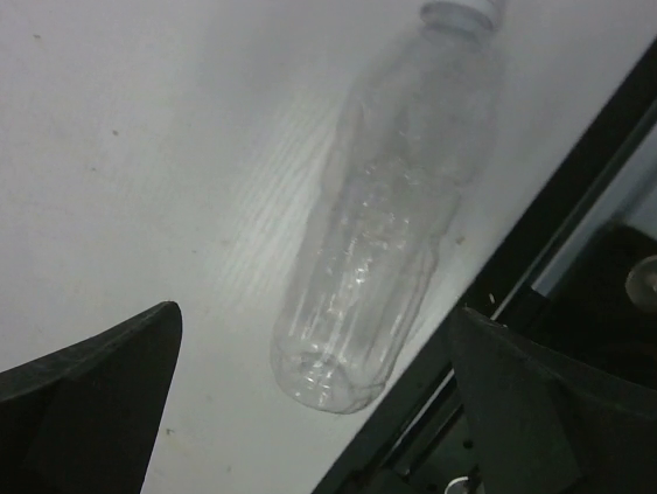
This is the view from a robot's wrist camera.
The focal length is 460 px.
depth from camera for the spot at (105,424)
Give it in millimeters. Format: JSON
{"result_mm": 95}
Find the real distance, not the image one, between the spot at (230,195) and the black rail at (560,201). Give it in millimeters. Format: JSON
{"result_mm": 175}
Is the black rail at (560,201) nearer than 300 mm to the camera or not? Format: JSON
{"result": true}
The spot at (46,261): how much farther than the spot at (476,324) (millimeters)? Format: JSON
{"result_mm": 173}
Along the viewing direction, how far away is the spot at (230,195) (millimeters)? Format: JSON
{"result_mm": 262}
